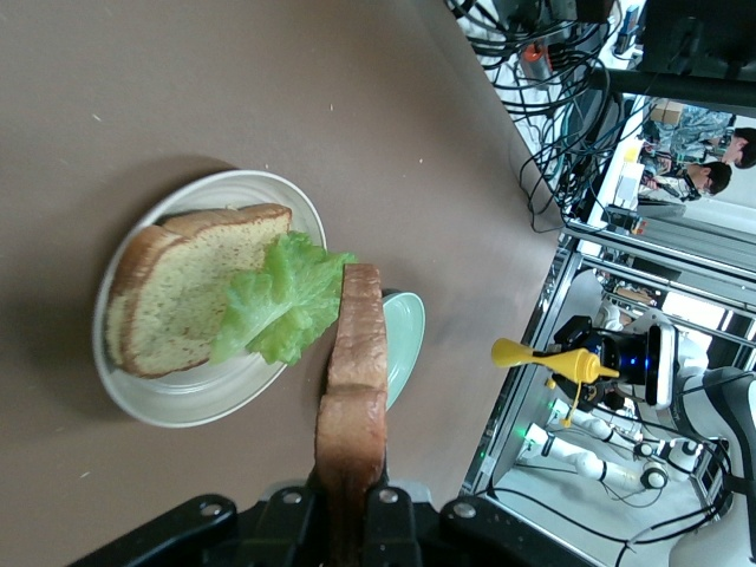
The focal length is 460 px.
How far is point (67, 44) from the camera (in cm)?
22.1
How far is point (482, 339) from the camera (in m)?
1.070
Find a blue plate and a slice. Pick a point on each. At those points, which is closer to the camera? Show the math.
Blue plate: at (403, 307), depth ≈ 60.2 cm
Slice: at (177, 268), depth ≈ 27.0 cm
Comparison: 27.0 < 60.2
Answer: slice
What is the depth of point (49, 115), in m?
0.225
